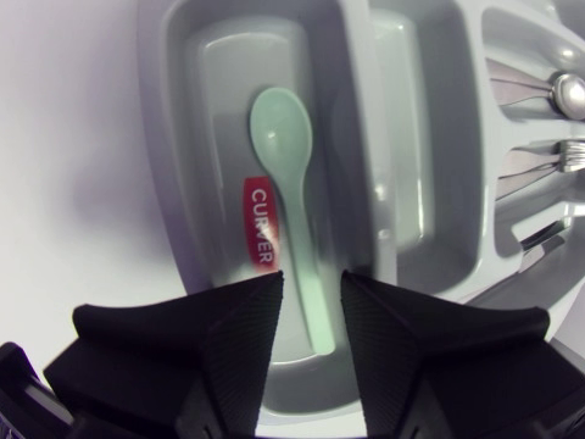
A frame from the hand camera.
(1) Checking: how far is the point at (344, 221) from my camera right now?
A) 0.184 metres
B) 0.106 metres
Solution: B)
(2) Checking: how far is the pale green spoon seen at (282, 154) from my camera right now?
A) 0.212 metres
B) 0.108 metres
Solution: B)
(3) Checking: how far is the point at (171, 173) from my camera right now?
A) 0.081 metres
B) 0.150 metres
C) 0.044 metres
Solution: A)
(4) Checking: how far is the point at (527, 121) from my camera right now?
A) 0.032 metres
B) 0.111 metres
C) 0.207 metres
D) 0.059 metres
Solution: B)
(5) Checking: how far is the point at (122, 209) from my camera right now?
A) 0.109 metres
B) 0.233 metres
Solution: A)
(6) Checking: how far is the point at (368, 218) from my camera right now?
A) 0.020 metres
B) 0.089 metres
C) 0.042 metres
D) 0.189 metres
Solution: B)
